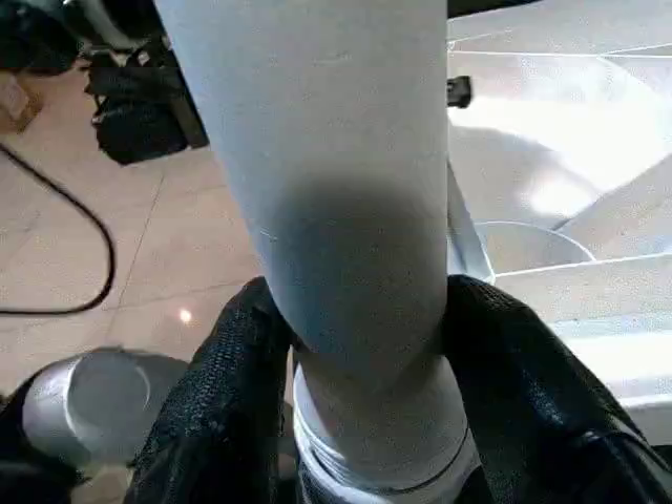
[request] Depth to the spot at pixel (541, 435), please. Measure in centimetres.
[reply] 6.5cm
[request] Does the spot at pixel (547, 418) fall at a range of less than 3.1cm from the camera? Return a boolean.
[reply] false
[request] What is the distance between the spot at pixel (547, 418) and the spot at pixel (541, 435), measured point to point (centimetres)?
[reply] 0.3cm
